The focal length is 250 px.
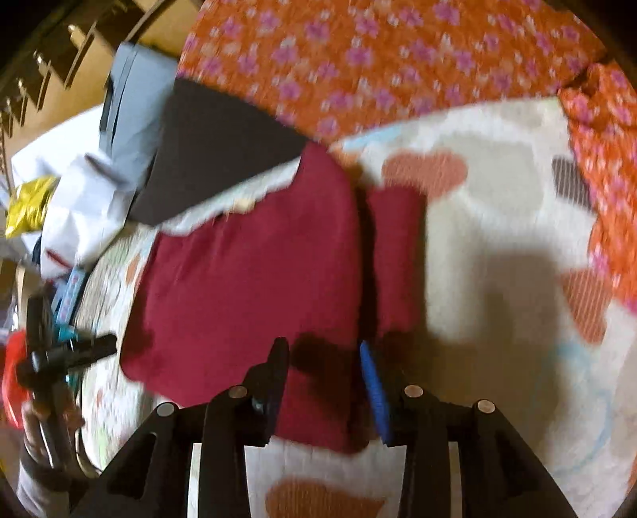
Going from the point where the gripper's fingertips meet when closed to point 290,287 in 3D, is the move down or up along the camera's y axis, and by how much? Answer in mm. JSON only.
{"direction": "up", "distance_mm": 32}

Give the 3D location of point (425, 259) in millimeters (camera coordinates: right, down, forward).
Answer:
(80, -16, 173)

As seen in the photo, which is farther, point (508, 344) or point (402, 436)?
point (508, 344)

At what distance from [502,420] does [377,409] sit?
0.045 meters

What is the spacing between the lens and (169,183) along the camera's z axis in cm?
46.2

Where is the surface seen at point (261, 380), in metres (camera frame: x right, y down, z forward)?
(-0.021, 0.036, 0.083)

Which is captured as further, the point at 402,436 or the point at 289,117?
the point at 289,117

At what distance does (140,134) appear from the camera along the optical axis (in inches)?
14.50

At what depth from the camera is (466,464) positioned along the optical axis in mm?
51

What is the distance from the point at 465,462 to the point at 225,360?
184mm

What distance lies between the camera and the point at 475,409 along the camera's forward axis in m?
0.062

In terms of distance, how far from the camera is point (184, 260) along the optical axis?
284mm

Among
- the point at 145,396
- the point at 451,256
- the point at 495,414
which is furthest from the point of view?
the point at 145,396

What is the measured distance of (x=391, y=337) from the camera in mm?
143

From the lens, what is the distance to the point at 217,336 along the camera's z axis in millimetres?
204

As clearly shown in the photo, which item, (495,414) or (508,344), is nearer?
(495,414)

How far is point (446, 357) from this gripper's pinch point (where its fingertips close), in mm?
83

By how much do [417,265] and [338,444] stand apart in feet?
0.445

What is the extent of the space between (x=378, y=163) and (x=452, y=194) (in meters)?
0.099

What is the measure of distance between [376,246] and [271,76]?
0.293 meters

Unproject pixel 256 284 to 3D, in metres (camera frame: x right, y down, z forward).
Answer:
(-0.054, 0.002, 0.205)

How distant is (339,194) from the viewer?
204 millimetres

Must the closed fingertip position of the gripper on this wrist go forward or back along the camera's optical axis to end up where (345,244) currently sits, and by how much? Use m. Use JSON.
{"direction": "forward", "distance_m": 0.040}

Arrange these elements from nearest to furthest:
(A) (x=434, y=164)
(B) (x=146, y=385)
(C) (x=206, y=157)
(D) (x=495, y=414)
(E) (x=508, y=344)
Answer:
1. (D) (x=495, y=414)
2. (E) (x=508, y=344)
3. (A) (x=434, y=164)
4. (B) (x=146, y=385)
5. (C) (x=206, y=157)

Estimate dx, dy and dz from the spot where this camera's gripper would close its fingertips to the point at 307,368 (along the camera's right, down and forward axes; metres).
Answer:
(-0.008, 0.012, 0.002)

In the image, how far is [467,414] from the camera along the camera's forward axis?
6.5 centimetres

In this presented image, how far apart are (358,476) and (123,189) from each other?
2.984 feet
